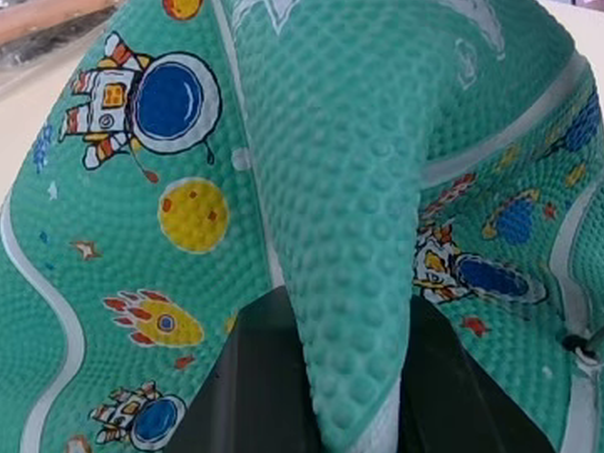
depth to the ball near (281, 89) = 8.1cm
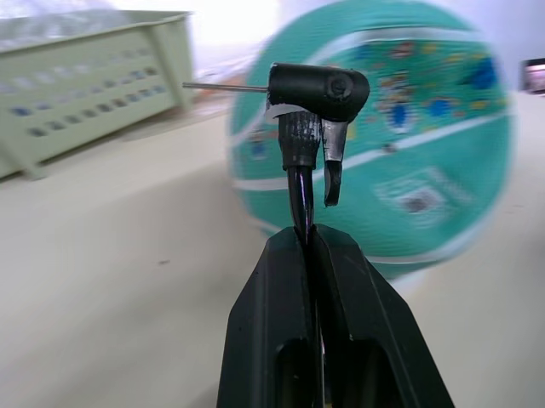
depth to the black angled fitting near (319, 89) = 9.1cm
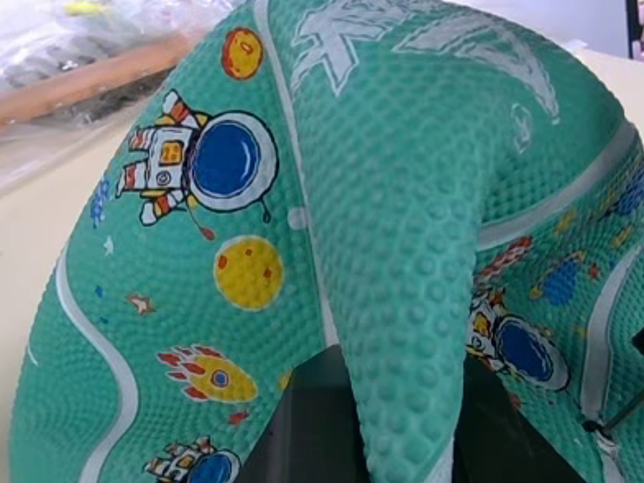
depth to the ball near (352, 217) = 7.3cm
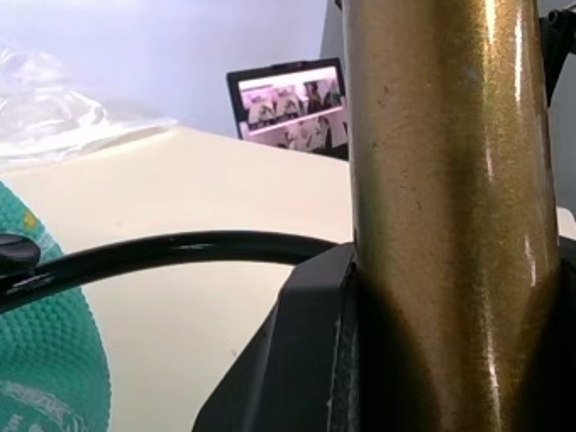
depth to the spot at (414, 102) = 7.5cm
